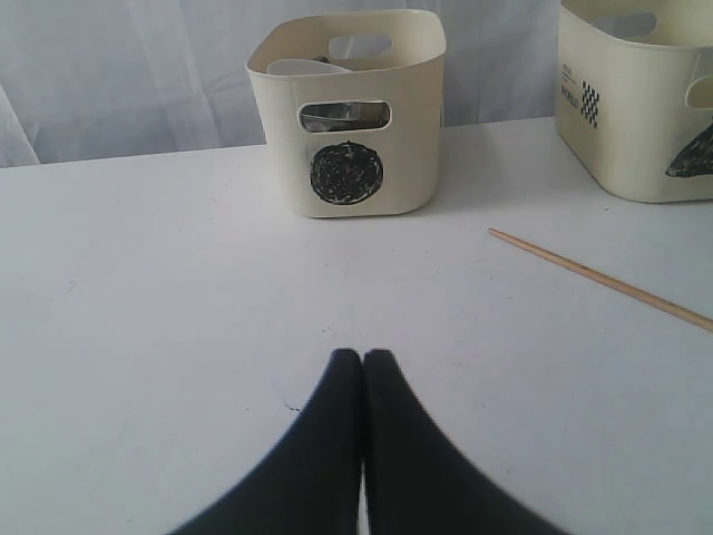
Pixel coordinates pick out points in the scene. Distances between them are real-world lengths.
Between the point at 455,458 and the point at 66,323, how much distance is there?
0.426 meters

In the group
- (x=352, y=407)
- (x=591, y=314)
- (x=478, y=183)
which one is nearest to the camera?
(x=352, y=407)

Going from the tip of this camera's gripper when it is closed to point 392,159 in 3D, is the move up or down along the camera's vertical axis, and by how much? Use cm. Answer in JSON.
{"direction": "up", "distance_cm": 10.5}

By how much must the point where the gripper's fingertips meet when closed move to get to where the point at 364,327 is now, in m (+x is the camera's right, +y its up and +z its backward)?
(0.006, -0.029, -0.274)

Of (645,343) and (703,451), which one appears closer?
(703,451)

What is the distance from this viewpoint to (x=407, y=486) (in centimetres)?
6.9

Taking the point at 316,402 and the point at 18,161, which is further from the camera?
the point at 18,161

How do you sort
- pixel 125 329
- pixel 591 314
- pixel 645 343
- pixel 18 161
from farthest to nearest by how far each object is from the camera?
pixel 18 161 → pixel 125 329 → pixel 591 314 → pixel 645 343

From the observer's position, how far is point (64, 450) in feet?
1.062

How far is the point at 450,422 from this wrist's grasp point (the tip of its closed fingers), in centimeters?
21.4

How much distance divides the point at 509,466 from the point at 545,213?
0.279 metres

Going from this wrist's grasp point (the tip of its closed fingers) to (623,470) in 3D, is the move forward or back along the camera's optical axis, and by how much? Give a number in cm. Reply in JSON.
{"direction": "forward", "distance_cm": 16.1}

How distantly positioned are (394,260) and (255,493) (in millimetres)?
400

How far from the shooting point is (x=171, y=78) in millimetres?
741

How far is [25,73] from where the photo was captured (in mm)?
735

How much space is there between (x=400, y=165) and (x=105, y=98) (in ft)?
1.580

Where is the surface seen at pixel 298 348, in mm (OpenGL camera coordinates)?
(-39, -73, -380)

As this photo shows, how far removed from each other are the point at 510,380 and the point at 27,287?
40.8cm

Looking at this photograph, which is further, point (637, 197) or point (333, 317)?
point (637, 197)

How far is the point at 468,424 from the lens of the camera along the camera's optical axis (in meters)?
0.313

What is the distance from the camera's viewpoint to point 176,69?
2.410 ft

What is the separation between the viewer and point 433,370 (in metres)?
0.351

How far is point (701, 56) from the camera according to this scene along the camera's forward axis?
0.409m

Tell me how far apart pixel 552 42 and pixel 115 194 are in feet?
1.892

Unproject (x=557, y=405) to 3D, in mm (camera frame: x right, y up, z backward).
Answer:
(117, -94, -319)

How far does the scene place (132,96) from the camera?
0.753m

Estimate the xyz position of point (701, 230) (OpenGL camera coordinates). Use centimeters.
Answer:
(28.9, 1.0, -46.2)
